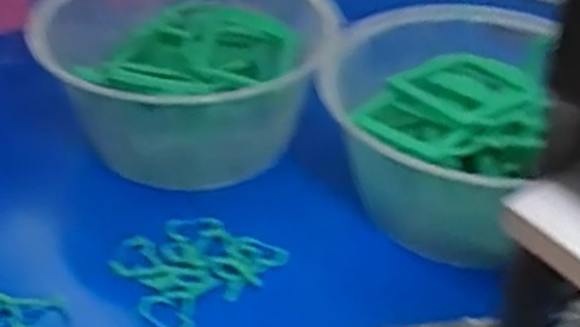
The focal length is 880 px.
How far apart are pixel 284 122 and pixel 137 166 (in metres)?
0.085

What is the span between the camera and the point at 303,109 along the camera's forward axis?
1.575 feet

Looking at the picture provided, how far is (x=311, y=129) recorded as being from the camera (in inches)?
19.56

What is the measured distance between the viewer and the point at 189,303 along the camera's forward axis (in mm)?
415

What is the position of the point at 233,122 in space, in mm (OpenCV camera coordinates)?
(-29, -21, 463)

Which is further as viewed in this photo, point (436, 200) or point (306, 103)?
point (306, 103)

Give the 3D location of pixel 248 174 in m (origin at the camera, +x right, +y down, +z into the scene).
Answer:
(-0.023, 0.006, 0.498)

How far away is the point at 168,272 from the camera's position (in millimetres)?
434

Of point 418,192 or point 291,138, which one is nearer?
point 418,192

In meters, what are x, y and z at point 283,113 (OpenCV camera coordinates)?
(-0.004, -0.027, 0.473)

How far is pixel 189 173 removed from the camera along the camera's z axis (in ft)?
1.592

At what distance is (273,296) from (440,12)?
0.643 feet

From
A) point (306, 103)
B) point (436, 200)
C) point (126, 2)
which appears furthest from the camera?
point (126, 2)

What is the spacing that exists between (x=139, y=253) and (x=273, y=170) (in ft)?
0.331

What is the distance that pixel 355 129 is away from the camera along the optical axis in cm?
40.6

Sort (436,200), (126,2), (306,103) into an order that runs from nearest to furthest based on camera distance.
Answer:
(436,200)
(306,103)
(126,2)

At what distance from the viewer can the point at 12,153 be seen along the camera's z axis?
512mm

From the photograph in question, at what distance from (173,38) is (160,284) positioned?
145 mm

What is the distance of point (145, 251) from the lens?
44.1 centimetres

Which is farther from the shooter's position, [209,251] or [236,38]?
[236,38]

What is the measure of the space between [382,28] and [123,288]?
0.666 feet

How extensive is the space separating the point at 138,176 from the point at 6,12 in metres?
0.186

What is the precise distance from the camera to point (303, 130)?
494 millimetres
